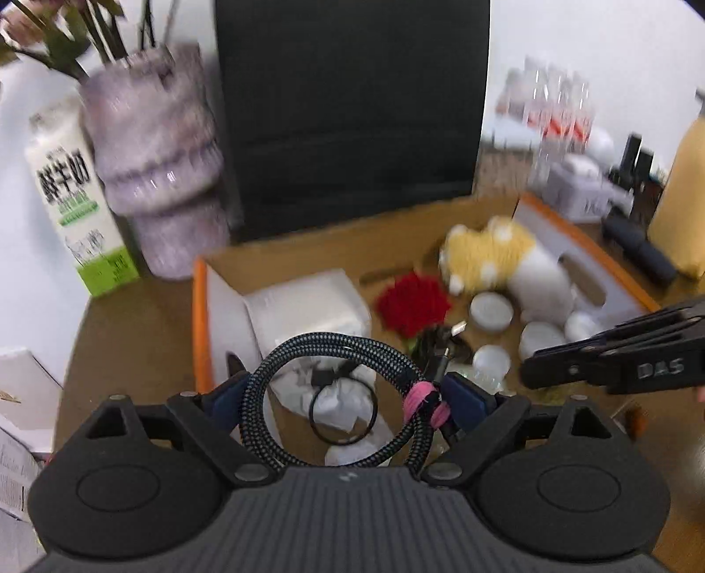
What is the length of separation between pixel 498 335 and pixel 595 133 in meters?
0.471

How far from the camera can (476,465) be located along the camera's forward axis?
0.061 metres

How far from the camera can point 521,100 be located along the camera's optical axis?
36.2 centimetres

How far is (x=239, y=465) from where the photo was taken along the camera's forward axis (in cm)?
6.1

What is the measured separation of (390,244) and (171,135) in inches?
8.54

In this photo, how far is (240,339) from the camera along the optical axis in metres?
0.228

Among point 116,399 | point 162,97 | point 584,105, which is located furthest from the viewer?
point 584,105

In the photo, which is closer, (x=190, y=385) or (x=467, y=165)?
(x=190, y=385)

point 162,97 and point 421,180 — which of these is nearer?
point 162,97

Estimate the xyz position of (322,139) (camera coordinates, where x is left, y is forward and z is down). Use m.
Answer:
(0.025, 0.275, -0.142)

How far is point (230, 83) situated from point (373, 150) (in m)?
0.148

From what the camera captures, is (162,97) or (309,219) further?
(309,219)

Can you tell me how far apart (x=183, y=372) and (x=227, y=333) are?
2.84 inches

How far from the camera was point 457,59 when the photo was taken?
24.0 centimetres

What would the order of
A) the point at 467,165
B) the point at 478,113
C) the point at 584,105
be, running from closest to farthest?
the point at 478,113 → the point at 467,165 → the point at 584,105

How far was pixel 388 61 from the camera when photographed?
0.236 metres

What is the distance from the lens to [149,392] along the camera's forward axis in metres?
0.229

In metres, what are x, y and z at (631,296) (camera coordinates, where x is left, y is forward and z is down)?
(-0.240, 0.205, 0.001)

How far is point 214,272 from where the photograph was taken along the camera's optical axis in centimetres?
24.6

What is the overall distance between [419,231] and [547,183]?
1.022 ft

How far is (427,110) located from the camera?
0.905ft

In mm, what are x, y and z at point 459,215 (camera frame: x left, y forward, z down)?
(-104, 293, -75)

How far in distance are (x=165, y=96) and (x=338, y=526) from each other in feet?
0.971
